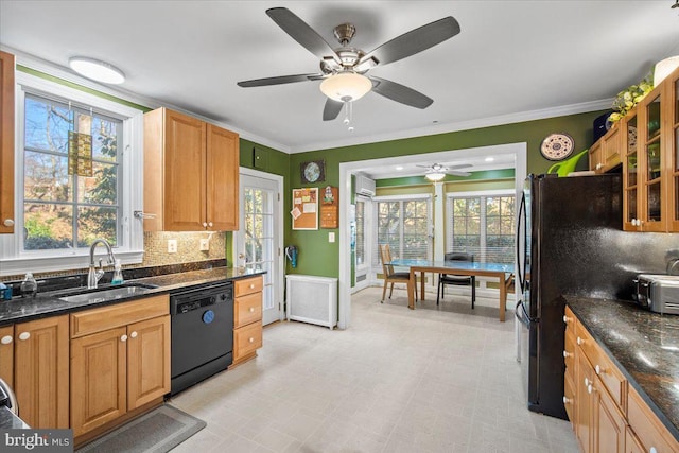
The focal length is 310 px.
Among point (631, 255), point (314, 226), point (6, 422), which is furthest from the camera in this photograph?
point (314, 226)

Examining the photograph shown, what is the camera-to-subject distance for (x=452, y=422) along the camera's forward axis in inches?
83.5

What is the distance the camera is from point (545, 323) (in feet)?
7.18

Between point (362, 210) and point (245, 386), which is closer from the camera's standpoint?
point (245, 386)

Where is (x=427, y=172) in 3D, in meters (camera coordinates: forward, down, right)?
(5.44, -0.94, 1.52)

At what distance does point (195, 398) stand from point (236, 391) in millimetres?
294

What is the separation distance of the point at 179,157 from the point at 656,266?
3618 mm

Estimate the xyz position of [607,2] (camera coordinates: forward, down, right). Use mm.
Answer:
(1569, -1125, 1346)

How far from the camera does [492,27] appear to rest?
69.7 inches

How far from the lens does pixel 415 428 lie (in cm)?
206

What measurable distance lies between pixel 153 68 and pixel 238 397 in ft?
8.30

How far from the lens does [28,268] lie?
2.08 meters

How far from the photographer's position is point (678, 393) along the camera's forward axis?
95cm

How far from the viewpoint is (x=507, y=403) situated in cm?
234

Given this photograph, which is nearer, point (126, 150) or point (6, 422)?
point (6, 422)

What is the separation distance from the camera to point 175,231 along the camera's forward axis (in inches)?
111

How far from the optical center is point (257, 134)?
3842 millimetres

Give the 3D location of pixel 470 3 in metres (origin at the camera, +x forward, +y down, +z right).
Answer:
(1.59, -1.14, 0.67)

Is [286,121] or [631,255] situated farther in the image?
[286,121]

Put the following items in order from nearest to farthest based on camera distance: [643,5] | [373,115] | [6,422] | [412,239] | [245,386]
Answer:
[6,422] < [643,5] < [245,386] < [373,115] < [412,239]

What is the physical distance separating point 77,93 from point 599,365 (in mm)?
3677

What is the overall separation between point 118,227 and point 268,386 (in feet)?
6.11

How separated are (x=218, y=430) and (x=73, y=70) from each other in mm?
2702
